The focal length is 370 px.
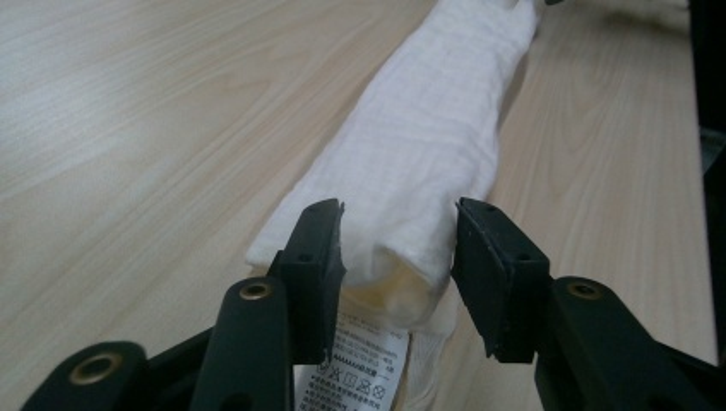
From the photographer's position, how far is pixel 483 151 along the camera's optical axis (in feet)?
0.53

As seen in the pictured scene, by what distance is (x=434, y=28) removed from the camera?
0.20 meters

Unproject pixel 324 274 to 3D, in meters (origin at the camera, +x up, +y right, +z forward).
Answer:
(-0.014, -0.007, 0.075)

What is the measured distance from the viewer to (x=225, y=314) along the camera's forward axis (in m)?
0.06

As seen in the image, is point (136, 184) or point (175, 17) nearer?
point (136, 184)

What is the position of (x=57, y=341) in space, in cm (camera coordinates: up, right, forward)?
(-4.3, -9.5, 11.5)

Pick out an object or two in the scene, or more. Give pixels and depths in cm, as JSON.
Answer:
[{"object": "care label", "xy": [346, 363], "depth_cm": 11.9}]

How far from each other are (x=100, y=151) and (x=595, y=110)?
27.8 centimetres

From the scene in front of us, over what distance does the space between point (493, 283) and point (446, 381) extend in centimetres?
6.3

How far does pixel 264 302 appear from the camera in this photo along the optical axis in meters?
0.07

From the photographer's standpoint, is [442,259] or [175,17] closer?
[442,259]

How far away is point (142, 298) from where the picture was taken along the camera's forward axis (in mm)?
127

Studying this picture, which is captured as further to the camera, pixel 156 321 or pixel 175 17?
pixel 175 17

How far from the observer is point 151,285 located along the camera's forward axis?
130mm

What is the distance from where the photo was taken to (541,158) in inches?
7.84

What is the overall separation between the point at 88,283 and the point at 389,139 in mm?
120

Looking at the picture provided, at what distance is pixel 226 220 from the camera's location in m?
0.15

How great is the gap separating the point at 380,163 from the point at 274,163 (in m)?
0.06
